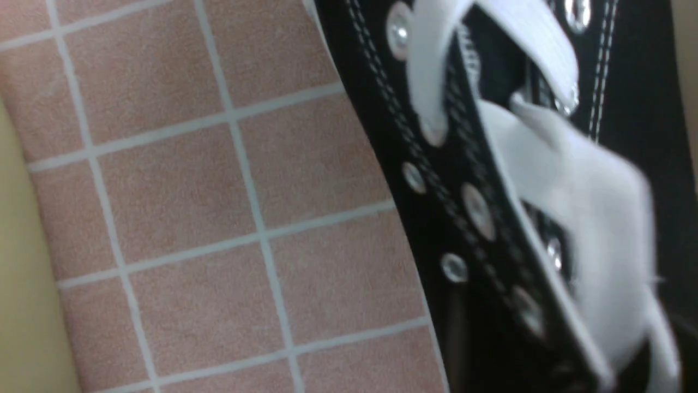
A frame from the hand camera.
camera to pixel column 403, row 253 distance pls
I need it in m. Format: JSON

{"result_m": 0.158}

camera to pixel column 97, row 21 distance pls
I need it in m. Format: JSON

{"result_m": 0.159}

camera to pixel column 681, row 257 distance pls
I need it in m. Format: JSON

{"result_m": 0.146}

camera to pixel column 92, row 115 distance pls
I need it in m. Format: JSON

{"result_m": 0.160}

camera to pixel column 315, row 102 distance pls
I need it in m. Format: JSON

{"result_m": 0.157}

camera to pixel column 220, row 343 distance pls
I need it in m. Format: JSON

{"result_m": 0.162}

